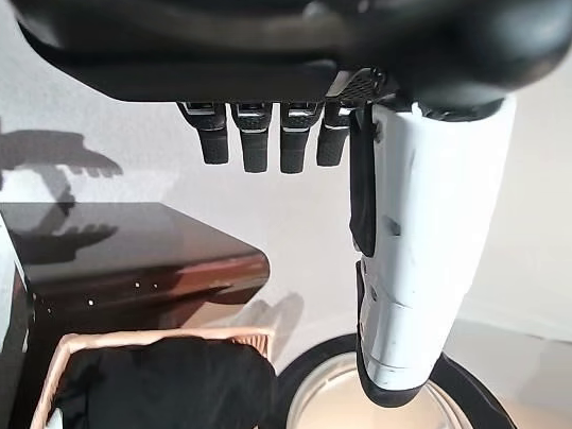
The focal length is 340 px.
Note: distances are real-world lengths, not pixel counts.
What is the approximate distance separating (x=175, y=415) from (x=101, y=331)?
112 mm

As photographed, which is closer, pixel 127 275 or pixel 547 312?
pixel 127 275

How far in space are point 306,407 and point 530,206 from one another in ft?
4.144

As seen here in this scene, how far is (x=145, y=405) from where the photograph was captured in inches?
12.82

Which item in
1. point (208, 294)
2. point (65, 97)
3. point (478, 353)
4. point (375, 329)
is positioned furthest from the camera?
point (478, 353)

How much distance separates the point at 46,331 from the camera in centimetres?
32.8

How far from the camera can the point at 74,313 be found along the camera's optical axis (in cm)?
33.6

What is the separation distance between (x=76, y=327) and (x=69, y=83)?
50.1cm

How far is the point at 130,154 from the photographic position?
0.720 m

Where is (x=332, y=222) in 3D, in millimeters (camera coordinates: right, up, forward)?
(159, -29, 1232)

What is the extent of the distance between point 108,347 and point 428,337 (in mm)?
323

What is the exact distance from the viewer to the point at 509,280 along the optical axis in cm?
152.5

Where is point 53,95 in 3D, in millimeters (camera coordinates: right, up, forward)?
(-428, 219, 613)

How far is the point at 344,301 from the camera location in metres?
1.335

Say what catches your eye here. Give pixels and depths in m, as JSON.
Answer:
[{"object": "black garment", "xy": [162, 396], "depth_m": 0.337}, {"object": "basket", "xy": [51, 370], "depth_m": 0.305}]

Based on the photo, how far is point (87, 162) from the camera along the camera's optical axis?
667 millimetres

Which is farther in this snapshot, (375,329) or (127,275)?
(127,275)

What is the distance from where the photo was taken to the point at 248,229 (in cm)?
97.1
